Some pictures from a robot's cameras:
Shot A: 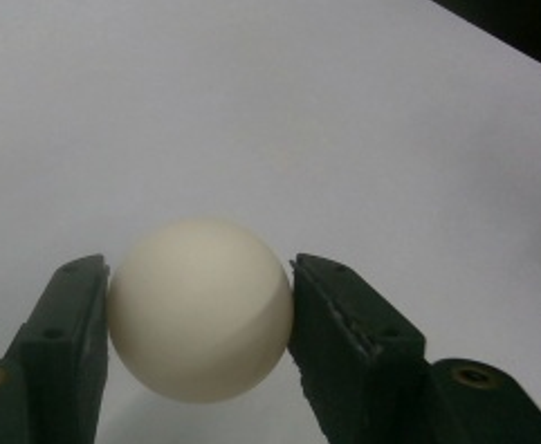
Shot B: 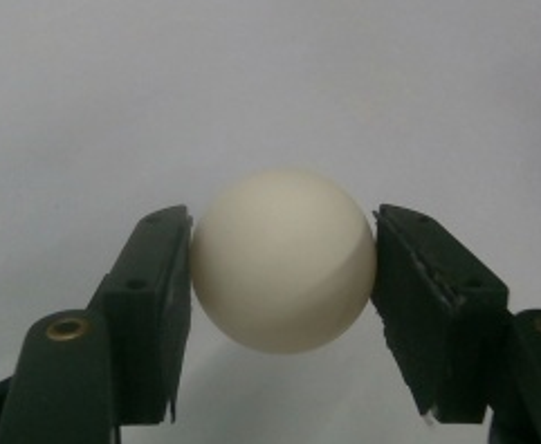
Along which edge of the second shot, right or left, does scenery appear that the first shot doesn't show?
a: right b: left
b
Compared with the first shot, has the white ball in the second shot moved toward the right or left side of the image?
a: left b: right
b
